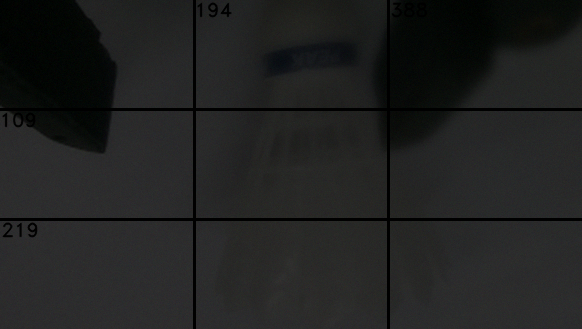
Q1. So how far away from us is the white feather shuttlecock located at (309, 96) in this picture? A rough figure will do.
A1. The depth is 107 millimetres.

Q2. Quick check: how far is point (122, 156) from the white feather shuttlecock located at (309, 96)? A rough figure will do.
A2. roughly 78 millimetres

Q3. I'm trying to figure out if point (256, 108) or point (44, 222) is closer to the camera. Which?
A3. Closer: point (256, 108)

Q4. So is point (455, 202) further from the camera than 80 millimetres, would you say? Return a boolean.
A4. true

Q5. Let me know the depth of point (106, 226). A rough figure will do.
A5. The camera is 162 millimetres from point (106, 226).

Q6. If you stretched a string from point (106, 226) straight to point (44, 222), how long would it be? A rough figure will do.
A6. Around 25 millimetres, point to point.

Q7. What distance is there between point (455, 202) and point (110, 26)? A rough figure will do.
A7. Approximately 126 millimetres.

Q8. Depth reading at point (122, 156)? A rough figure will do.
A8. 150 millimetres or so.

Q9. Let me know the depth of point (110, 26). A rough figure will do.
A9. Depth: 134 millimetres.

